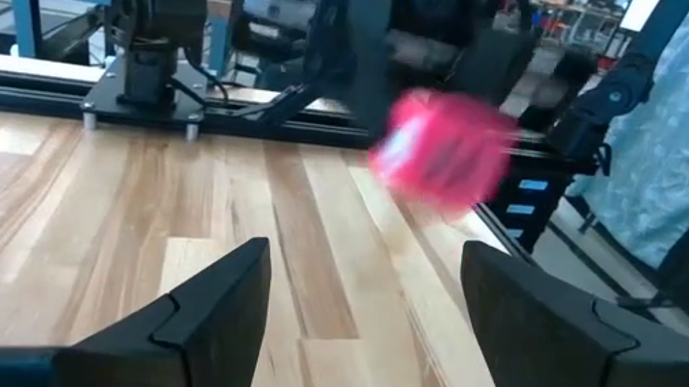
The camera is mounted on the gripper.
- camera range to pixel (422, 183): 15 cm
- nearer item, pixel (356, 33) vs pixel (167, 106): pixel (356, 33)
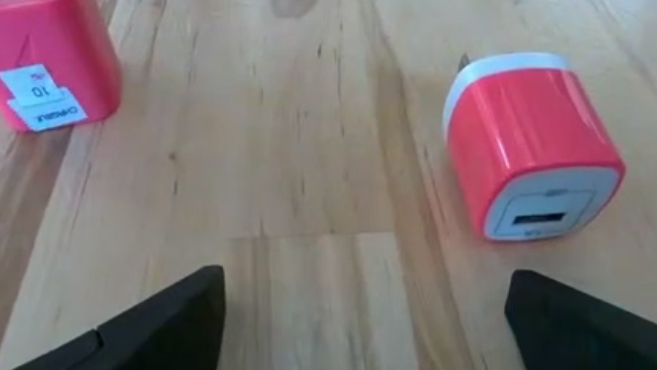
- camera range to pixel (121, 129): 14 cm
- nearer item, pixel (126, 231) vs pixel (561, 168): pixel (561, 168)
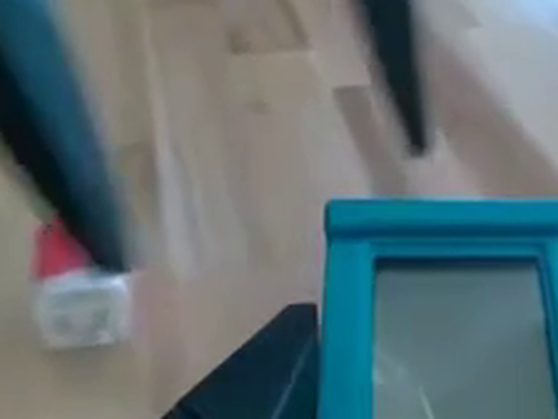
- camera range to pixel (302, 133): 38 cm
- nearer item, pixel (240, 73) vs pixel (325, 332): pixel (325, 332)
